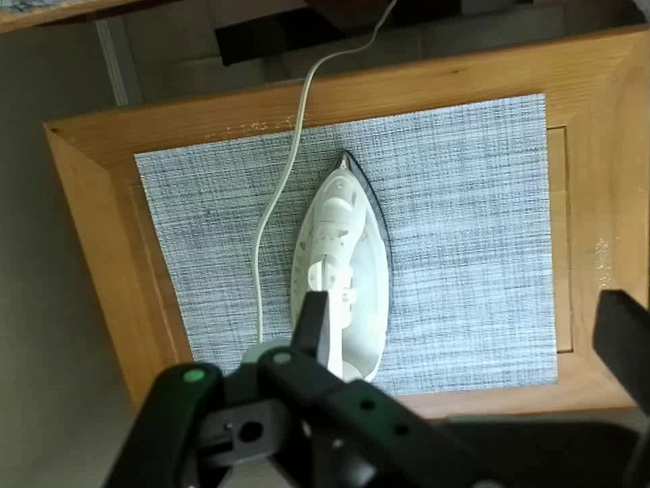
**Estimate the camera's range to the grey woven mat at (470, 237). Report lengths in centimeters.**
53.8

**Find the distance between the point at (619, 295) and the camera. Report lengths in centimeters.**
14.2

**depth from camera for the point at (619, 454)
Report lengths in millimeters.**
83

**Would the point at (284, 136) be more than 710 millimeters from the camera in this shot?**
No

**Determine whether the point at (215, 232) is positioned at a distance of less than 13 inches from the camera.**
No

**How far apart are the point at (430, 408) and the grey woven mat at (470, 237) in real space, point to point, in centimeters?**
22.2

